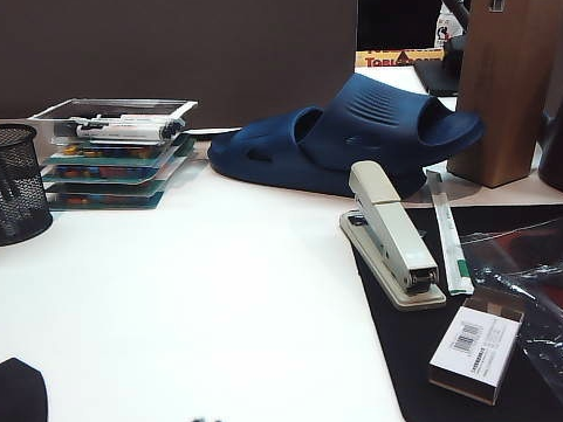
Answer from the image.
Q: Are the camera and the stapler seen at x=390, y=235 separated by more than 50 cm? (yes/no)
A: no
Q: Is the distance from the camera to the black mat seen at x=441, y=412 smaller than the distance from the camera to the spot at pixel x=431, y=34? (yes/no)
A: yes
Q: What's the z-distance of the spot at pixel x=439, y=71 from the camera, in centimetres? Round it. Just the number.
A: 111
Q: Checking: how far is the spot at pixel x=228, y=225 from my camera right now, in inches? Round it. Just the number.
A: 21
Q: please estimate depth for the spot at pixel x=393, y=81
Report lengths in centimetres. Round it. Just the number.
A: 111
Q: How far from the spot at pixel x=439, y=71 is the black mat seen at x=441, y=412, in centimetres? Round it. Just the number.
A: 92
